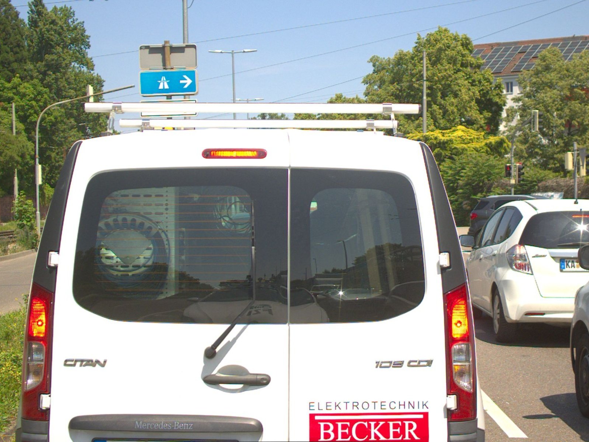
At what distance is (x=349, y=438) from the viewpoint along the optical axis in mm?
4398

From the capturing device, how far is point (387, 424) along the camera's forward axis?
4421 mm

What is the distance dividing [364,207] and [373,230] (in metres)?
0.09

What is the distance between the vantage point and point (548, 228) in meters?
14.0

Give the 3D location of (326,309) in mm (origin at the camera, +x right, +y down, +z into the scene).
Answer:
(111, 307, 4420)

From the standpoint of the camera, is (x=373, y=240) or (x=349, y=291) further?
(x=373, y=240)

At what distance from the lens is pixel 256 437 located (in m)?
4.41

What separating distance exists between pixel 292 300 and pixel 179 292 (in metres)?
0.40

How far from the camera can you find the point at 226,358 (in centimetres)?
431

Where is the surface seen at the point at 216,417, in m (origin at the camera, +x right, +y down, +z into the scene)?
(-0.27, 0.68, 4.37)

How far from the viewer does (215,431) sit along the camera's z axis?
14.3 ft

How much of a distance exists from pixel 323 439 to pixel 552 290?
8.74m

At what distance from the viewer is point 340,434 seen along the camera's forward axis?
4416mm

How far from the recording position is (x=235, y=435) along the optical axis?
173 inches

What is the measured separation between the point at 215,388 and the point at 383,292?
80cm

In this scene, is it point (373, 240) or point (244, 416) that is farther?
point (373, 240)

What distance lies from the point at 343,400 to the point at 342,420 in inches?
2.7

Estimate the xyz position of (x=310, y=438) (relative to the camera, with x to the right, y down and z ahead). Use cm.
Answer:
(6, 75, 441)

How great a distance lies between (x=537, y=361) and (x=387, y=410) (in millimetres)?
7811

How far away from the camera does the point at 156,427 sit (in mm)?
4414

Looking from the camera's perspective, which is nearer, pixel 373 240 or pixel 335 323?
pixel 335 323
